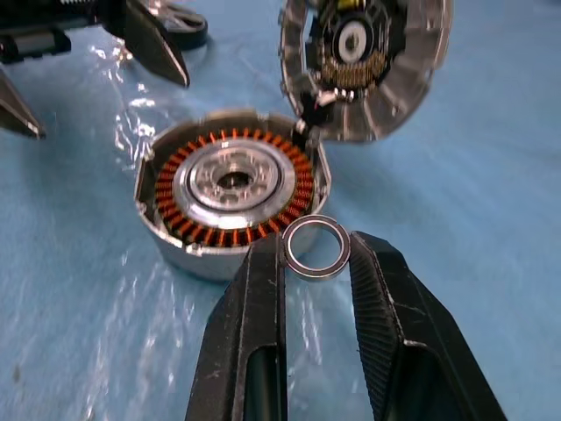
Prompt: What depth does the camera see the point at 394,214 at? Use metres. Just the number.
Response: 0.190

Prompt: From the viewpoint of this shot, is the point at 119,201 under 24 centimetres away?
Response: Yes

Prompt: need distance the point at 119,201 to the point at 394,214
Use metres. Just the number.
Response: 0.150

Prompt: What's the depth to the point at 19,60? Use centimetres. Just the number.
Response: 18.0

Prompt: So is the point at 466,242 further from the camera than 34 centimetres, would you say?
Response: No

